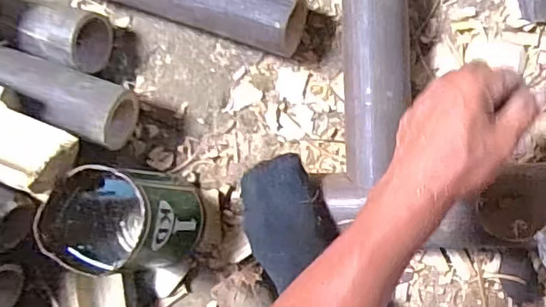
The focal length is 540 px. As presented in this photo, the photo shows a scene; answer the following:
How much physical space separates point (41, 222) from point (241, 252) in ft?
0.605

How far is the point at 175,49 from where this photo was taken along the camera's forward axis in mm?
646

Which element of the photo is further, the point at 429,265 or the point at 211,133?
the point at 211,133

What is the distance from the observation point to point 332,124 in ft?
1.940

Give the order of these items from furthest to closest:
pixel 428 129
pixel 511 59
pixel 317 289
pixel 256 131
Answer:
1. pixel 256 131
2. pixel 511 59
3. pixel 428 129
4. pixel 317 289

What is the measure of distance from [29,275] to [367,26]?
470mm

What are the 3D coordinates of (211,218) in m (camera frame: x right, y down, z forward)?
(-0.061, 0.071, 0.612)

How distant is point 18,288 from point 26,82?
238 millimetres

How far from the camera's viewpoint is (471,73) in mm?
354

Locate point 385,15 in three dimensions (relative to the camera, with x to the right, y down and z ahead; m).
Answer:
(0.110, -0.133, 0.511)

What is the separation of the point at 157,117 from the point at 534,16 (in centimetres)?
42.6

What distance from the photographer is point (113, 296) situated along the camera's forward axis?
0.638m

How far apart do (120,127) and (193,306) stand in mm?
207

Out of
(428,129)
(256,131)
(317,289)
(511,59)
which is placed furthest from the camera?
(256,131)

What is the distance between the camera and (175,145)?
0.641 m

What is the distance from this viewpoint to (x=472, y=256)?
54.3cm

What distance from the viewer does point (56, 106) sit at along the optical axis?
1.870 feet

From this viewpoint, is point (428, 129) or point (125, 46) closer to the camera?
point (428, 129)

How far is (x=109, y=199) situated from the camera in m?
0.575

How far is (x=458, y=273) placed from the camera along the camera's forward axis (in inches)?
21.55

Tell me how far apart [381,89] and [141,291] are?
33.7 centimetres

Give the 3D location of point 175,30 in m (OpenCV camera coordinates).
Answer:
(-0.101, -0.137, 0.645)

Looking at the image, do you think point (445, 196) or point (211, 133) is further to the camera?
point (211, 133)
